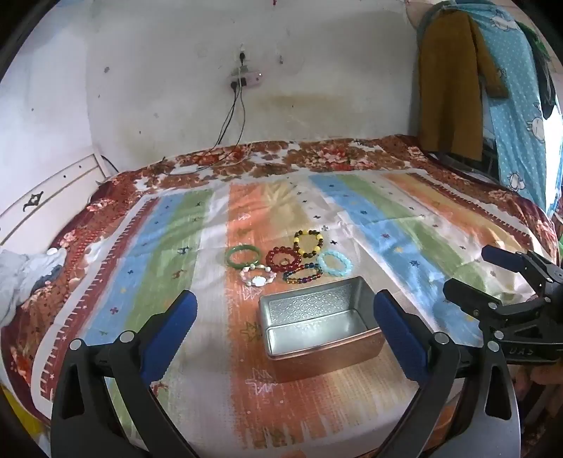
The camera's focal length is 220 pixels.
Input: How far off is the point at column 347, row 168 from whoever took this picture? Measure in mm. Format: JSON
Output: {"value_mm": 933}
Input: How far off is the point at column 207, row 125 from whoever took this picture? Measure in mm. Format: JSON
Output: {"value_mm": 1003}
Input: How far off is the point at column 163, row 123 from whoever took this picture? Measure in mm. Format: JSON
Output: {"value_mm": 929}
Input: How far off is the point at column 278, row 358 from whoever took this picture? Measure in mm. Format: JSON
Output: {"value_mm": 186}
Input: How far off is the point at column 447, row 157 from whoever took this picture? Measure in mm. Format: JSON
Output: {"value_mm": 978}
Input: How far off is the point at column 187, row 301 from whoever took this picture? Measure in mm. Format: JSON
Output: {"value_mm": 99}
